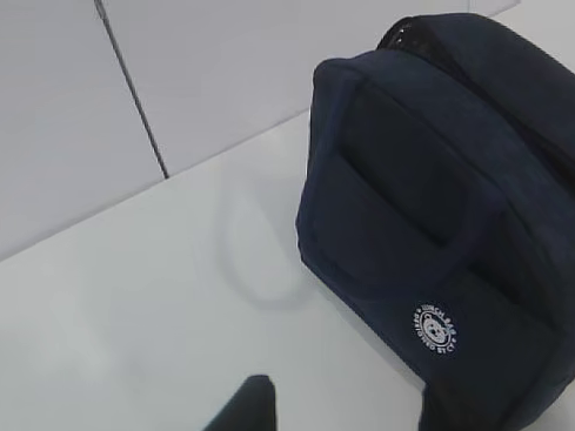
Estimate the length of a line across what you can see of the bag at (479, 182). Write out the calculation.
Real span ~ 21.4 cm
Endpoints: (375, 330), (562, 67)
Apparent span = sqrt((562 - 375)**2 + (330 - 67)**2) = 323 px
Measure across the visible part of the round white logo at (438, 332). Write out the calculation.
Real span ~ 3.4 cm
Endpoints: (416, 310), (454, 348)
Apparent span = sqrt((454 - 416)**2 + (348 - 310)**2) = 54 px
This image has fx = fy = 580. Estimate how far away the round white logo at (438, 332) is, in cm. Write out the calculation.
Distance from the camera = focal length * real span / apparent span = 580 * 3.4 / 54 = 36.5 cm
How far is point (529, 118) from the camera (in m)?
0.313
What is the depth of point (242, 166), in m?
0.582
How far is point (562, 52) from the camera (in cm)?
66.8
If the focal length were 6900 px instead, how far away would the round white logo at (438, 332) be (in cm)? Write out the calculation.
Distance from the camera = focal length * real span / apparent span = 6900 * 3.4 / 54 = 434.4 cm
